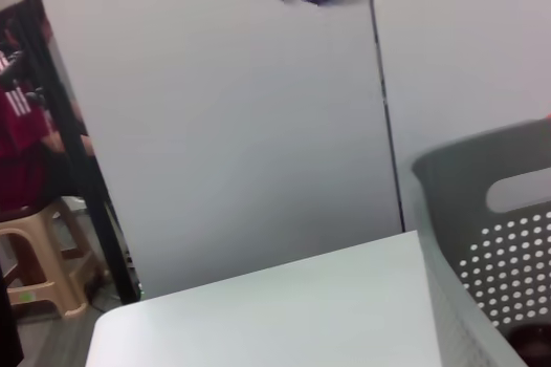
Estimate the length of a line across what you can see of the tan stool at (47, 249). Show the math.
True size ≈ 43.2 cm
Opposite edges: (36, 206), (65, 317)
Size in pixels = √((65 − 36)² + (317 − 206)²) = 115 px
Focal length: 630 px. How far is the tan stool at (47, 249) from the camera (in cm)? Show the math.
Depth = focal length × true size / size in pixels = 630 × 43.2 / 115 = 236.7 cm
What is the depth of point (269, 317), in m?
0.678
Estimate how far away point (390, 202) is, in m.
0.892
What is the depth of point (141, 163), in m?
0.817
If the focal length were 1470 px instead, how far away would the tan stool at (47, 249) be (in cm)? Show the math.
Depth = focal length × true size / size in pixels = 1470 × 43.2 / 115 = 552.2 cm
